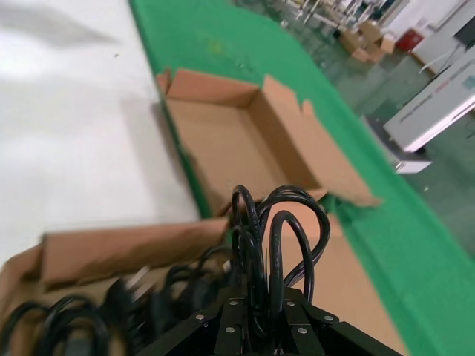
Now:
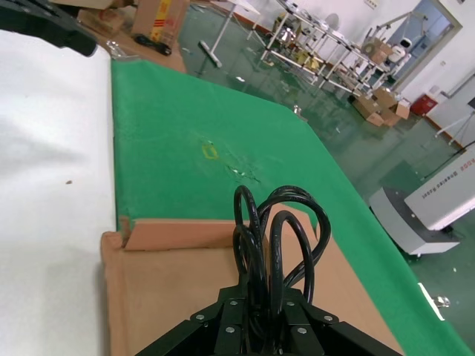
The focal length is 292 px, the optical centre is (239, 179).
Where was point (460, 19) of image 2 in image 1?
out of view
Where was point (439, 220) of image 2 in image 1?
[414, 141]
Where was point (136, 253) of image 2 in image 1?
[175, 100]
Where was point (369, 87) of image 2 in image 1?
[355, 21]
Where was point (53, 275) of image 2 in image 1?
[124, 106]
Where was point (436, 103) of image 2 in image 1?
[422, 38]
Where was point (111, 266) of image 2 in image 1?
[164, 97]
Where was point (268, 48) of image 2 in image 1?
out of view
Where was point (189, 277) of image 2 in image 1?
[213, 118]
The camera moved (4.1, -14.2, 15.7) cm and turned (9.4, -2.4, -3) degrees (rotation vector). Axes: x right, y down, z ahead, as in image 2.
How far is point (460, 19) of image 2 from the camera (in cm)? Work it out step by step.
Same point in image 1: out of view, so can't triangulate
Estimated depth ≈ 500.8 cm
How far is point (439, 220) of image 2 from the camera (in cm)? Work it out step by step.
Same point in image 1: (414, 141)
Lens distortion: small
With the camera's turn undone = (414, 141) rotated by (-9.4, 2.4, 3) degrees = (431, 198)
Parallax in y = 198 − 220 = -22 px
Pixels from centre = 198 − 179 = 19 px
Depth = (focal length × move down − pixels from centre × move ahead) / parallax = (292 × (-14.2) − 19 × 15.7) / (-22) = (-4146.4 − 298.3) / (-22) = -4444.7 / (-22) = 202.0 cm
